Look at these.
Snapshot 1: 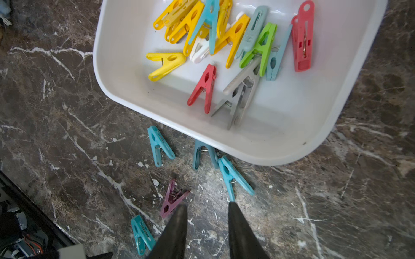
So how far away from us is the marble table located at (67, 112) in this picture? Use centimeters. 28.2 cm
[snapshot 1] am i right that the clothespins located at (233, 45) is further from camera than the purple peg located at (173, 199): no
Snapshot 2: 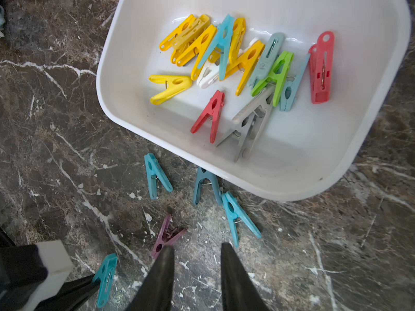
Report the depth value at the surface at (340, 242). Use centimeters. 18.0 cm
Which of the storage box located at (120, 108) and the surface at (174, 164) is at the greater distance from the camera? the surface at (174, 164)
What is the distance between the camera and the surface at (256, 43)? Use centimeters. 19.1 cm
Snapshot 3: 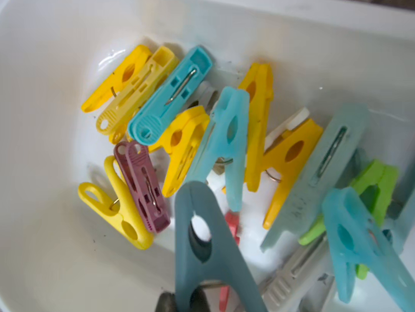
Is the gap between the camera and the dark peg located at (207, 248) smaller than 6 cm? no
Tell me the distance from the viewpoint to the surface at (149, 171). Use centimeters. 14.6 cm
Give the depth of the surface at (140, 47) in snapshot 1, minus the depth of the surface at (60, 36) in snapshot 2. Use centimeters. -7.9 cm
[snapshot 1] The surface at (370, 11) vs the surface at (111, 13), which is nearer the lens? the surface at (370, 11)
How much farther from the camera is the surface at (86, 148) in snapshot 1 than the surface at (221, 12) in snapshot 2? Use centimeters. 6.6 cm
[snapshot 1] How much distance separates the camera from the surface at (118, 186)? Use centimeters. 24.9 cm
